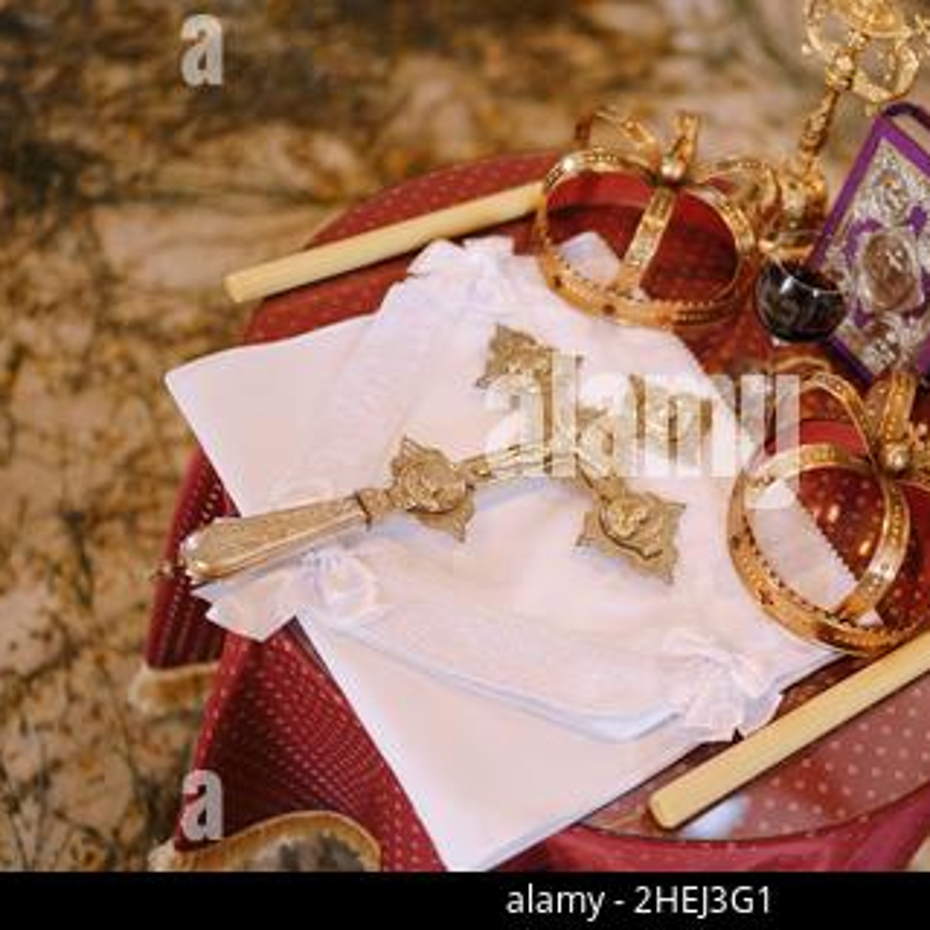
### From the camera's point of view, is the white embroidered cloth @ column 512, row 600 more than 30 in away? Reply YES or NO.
YES

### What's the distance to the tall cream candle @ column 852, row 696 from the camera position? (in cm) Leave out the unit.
124.1

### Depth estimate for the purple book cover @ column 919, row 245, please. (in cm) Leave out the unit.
132.2

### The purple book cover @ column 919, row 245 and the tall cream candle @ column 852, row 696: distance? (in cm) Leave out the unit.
31.2

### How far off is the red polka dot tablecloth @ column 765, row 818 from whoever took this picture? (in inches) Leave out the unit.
48.3

